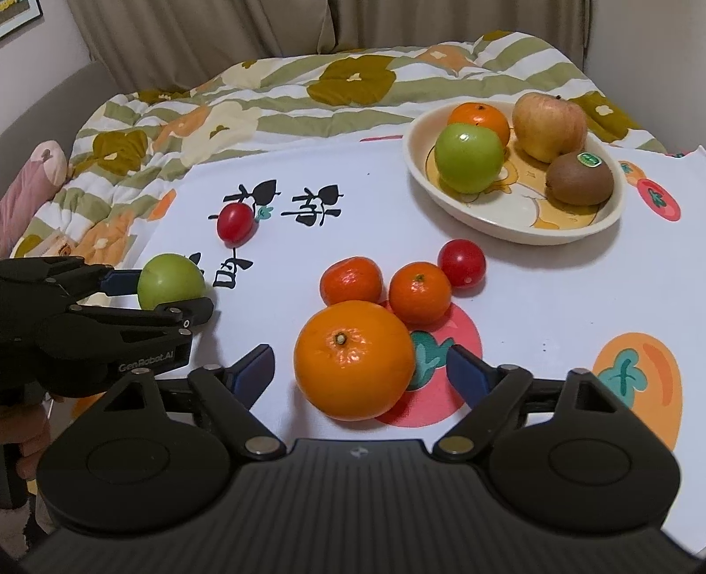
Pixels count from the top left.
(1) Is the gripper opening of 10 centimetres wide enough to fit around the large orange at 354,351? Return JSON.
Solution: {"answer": true}
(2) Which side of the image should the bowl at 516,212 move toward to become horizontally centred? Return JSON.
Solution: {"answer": "left"}
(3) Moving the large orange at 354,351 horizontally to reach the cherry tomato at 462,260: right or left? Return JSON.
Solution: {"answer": "right"}
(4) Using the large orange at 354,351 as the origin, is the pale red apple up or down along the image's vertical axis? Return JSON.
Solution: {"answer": "up"}
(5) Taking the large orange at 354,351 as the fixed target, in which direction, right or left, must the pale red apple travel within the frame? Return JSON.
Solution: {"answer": "left"}
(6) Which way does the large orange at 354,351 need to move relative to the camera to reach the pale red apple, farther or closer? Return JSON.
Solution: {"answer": "farther"}
